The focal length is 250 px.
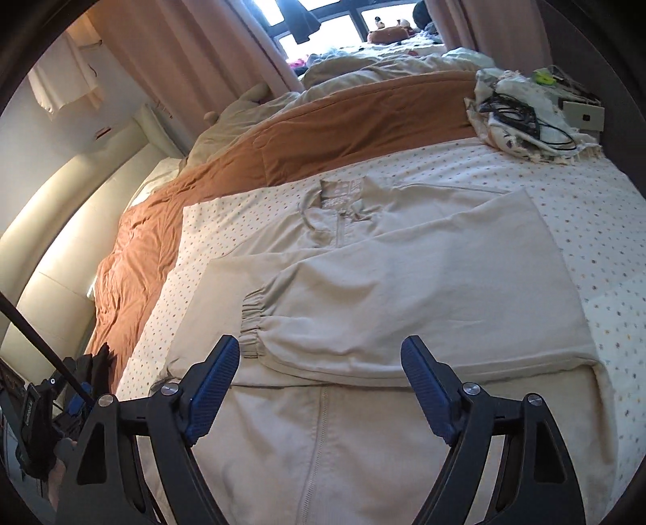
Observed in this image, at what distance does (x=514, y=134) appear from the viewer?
36.7cm

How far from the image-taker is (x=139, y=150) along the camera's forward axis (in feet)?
3.571

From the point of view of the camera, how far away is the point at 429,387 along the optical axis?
0.260 ft

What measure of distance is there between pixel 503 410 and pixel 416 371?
0.134ft

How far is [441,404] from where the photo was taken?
69mm

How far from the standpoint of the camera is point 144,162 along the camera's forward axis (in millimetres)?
1090

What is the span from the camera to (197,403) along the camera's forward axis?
0.218 feet

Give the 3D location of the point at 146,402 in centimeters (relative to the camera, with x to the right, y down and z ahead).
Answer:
(-5.9, 4.5, 6.1)

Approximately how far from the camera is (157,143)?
3.847ft

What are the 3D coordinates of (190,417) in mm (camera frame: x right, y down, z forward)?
(-41, 46, 61)

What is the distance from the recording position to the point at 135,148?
1059 mm

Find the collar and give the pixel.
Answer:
[339, 198]

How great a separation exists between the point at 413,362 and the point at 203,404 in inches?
3.28

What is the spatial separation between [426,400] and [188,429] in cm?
8.4
